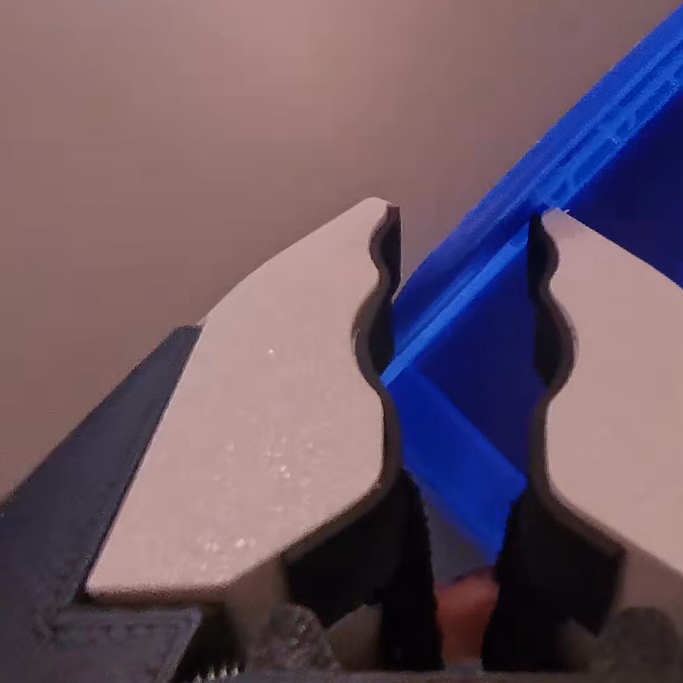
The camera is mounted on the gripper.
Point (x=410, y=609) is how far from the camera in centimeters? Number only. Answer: 18.5
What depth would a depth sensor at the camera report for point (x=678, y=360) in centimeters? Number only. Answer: 8.4
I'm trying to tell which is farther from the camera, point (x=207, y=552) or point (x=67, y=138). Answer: point (x=67, y=138)
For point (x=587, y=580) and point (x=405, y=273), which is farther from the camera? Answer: point (x=405, y=273)
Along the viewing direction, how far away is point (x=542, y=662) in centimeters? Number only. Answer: 17.7
